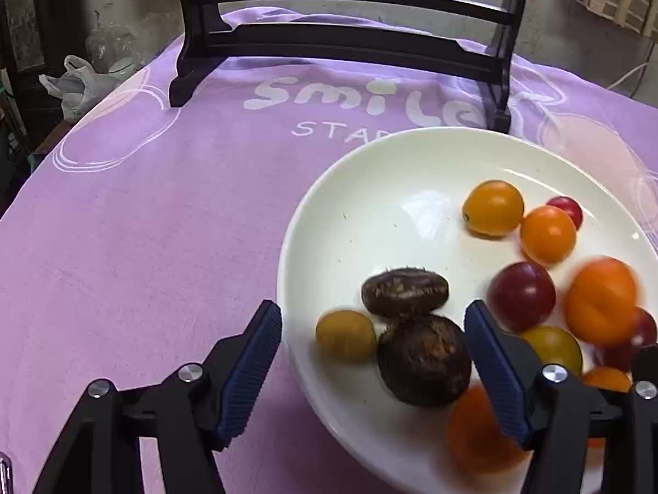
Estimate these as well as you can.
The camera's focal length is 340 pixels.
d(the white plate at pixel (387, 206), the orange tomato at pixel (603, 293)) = 14 centimeters.
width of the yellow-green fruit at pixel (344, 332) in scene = 3 centimeters.
